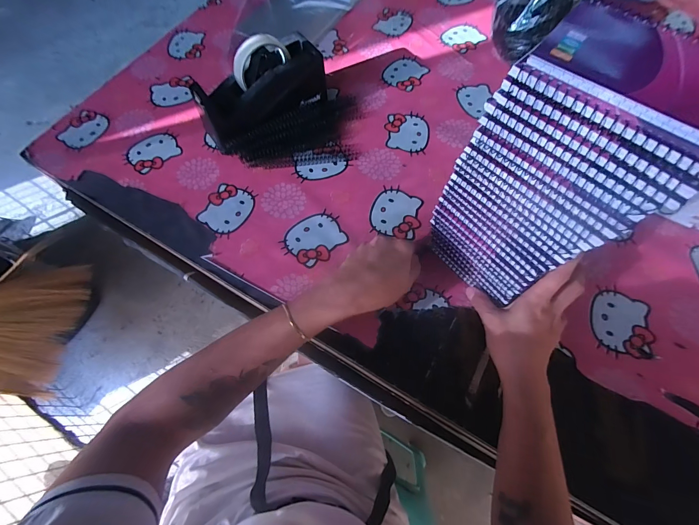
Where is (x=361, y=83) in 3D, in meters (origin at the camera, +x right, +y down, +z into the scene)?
(0.022, -0.329, 0.609)

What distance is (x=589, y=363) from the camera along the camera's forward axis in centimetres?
40.0

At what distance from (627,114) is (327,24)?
66.9cm

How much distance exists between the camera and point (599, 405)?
381 mm

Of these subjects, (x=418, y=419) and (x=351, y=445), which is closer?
(x=418, y=419)

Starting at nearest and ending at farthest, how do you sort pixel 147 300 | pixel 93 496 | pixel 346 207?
pixel 93 496
pixel 346 207
pixel 147 300

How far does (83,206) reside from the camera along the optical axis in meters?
0.531

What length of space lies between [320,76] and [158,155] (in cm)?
29.5

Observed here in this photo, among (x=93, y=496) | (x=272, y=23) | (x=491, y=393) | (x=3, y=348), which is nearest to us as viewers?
(x=93, y=496)

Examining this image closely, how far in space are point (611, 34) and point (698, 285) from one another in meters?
0.410

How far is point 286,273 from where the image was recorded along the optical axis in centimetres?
45.6

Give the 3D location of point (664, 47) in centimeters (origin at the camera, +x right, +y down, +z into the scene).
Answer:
(19.8, -13.5, 20.9)

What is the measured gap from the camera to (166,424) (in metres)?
0.276

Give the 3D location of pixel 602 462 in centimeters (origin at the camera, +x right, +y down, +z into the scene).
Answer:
(27.5, 21.8, 36.2)

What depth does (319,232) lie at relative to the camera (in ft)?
1.581

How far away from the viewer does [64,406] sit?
3.819 feet

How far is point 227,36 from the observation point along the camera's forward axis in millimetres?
674

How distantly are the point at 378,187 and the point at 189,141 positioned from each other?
0.330m

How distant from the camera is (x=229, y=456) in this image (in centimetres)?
51.2

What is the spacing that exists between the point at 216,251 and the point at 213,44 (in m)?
0.474

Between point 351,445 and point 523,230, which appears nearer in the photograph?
point 523,230

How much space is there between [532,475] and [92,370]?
1564mm

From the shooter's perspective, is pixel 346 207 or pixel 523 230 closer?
pixel 523 230
